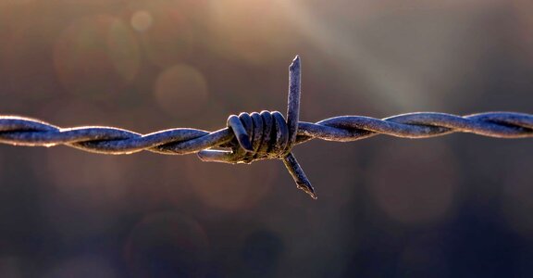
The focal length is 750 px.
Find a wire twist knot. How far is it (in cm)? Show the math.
Pixel: (259, 136)
Edges: (231, 141), (290, 135)
Size in the image = √((290 - 231)² + (141 - 135)²) = 59 px
Real size ≈ 1.0 cm
Distance from the camera = focal length · real size / size in the image = 750 · 1.0 / 59 = 12.7 cm
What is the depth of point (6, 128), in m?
0.119
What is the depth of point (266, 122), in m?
0.128
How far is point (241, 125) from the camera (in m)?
0.124
